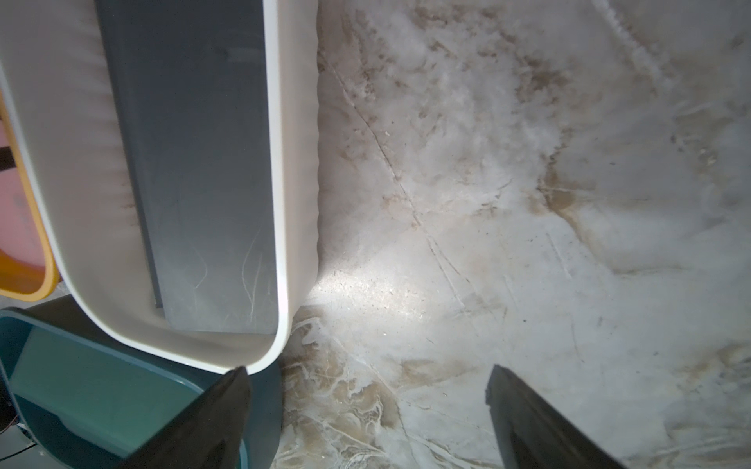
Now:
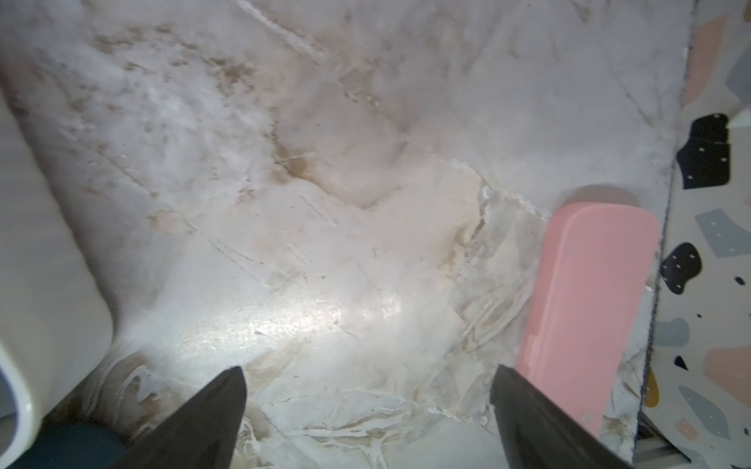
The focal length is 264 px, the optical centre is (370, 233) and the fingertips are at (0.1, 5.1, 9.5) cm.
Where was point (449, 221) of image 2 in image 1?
[724, 331]
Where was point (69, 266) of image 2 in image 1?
[313, 221]
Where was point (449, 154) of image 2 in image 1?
out of view
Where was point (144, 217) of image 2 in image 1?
[378, 196]
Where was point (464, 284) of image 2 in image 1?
[696, 404]
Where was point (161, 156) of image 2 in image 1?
[422, 144]
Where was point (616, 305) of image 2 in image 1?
out of view
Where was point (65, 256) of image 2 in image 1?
[313, 211]
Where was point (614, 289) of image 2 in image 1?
out of view
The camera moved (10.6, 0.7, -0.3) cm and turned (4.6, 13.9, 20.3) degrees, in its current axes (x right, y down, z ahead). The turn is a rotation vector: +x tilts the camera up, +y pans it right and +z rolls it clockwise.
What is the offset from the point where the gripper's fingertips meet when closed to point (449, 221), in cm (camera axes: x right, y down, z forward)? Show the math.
Same point in image 1: (724, 331)
Lens distortion: small
Without the rotation = (724, 331) rotated by (-4.6, -13.9, -20.3) degrees = (601, 237)
Parallax in x = 601 - 449 = 152 px
Pixels from centre = 601 - 370 = 231 px
Depth = (focal length * move right - pixels from centre * move ahead) / parallax = (264 * 10.6 - 231 * (-0.3)) / 152 = (2798.4 - (-69.3)) / 152 = 2867.7 / 152 = 18.9 cm
Right of the camera = (x - centre x) * depth / focal length = (449 - 370) * 18.9 / 264 = 5.7 cm
Down from the camera = (y - centre y) * depth / focal length = (221 - 233) * 18.9 / 264 = -0.9 cm
From the fingertips = (right, down, depth) - fingertips = (5.7, -0.9, 18.9) - (0.1, 5.1, 9.5) = (5.6, -6.0, 9.4) cm
Between the fingers? no
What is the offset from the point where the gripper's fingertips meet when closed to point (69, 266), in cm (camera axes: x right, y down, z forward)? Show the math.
Same point in image 1: (313, 221)
Lens distortion: small
Without the rotation = (313, 221) rotated by (-4.6, -13.9, -20.3) degrees = (245, 276)
Parallax in x = 245 - 69 = 176 px
Pixels from centre = 245 - 370 = -125 px
Depth = (focal length * move right - pixels from centre * move ahead) / parallax = (264 * 10.6 - (-125) * (-0.3)) / 176 = (2798.4 - 37.5) / 176 = 2760.9 / 176 = 15.7 cm
Right of the camera = (x - centre x) * depth / focal length = (69 - 370) * 15.7 / 264 = -17.9 cm
Down from the camera = (y - centre y) * depth / focal length = (266 - 233) * 15.7 / 264 = 2.0 cm
From the fingertips = (right, down, depth) - fingertips = (-17.9, 2.0, 15.7) - (0.1, 5.1, 9.5) = (-18.0, -3.1, 6.2) cm
Between the fingers? no
